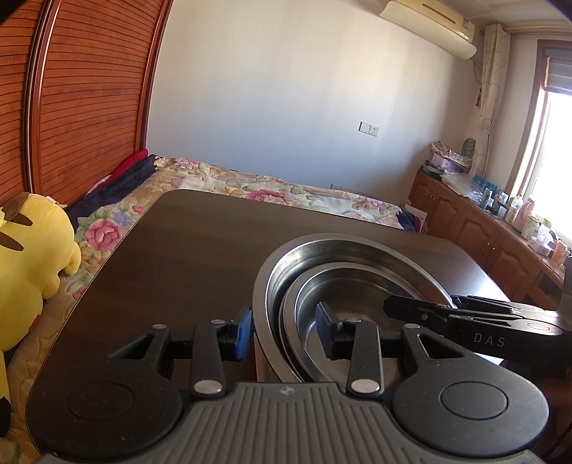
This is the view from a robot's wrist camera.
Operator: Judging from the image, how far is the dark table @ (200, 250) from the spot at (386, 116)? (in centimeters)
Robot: ~220.9 cm.
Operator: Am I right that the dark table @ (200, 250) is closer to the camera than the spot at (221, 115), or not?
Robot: Yes.
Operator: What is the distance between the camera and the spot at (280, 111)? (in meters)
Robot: ~1.936 m.
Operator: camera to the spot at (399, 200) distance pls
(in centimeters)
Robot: ~236.5 cm.
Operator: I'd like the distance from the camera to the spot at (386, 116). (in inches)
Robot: ~77.6 in.
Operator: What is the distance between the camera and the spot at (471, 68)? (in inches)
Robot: ~64.7 in.
